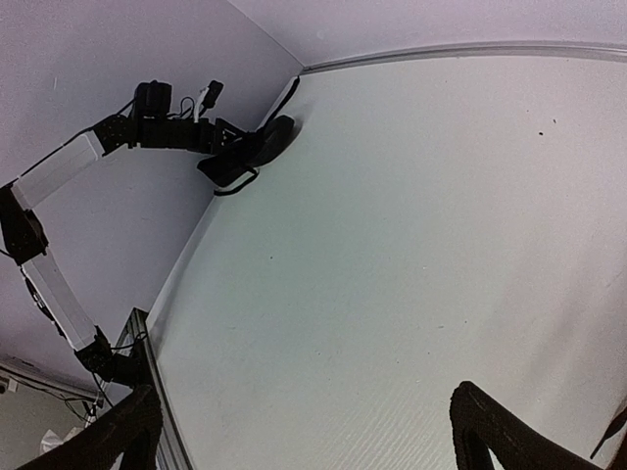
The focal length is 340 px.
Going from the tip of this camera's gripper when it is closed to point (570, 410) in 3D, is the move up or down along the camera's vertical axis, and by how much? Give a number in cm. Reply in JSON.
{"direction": "down", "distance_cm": 6.8}

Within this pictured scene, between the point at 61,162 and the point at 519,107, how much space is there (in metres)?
0.647

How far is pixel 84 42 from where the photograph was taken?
1.726 feet

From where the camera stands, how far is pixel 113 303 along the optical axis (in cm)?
72.1

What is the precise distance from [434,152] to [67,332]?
0.656m

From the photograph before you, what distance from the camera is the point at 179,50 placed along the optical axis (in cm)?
64.3

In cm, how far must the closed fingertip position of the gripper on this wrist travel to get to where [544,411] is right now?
19.6

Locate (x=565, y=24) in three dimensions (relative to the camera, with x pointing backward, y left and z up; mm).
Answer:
(-260, -305, 248)

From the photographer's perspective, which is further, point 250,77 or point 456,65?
point 250,77

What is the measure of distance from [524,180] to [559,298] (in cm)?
11.4

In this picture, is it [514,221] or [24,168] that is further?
[24,168]

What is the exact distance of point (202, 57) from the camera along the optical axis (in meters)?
0.675

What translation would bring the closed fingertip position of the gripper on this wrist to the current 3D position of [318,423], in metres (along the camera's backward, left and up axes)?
(-0.210, -0.010, -0.137)

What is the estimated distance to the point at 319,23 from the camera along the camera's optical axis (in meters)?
0.577

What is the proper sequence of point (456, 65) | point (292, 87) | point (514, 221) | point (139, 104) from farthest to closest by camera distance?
point (292, 87) > point (139, 104) > point (456, 65) > point (514, 221)

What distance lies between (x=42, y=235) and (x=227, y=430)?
17.68 inches

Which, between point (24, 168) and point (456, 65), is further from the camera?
point (24, 168)

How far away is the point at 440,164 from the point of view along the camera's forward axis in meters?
0.340

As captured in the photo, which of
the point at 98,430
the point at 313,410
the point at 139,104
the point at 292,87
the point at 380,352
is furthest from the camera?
the point at 292,87

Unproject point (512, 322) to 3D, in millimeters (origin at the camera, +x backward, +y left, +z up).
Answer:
(-221, -159, -67)

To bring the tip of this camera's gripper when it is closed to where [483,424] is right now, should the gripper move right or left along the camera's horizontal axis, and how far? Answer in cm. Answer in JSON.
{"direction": "right", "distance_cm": 4.5}

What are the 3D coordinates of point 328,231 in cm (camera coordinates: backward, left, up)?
(-42.3, -2.8, 0.5)

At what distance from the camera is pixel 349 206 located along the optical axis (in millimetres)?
417

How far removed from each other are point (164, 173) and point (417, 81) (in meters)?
0.561

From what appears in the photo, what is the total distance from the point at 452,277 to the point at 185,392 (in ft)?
1.491

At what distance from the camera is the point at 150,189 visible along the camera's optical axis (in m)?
0.703

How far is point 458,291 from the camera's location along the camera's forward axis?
0.879 feet
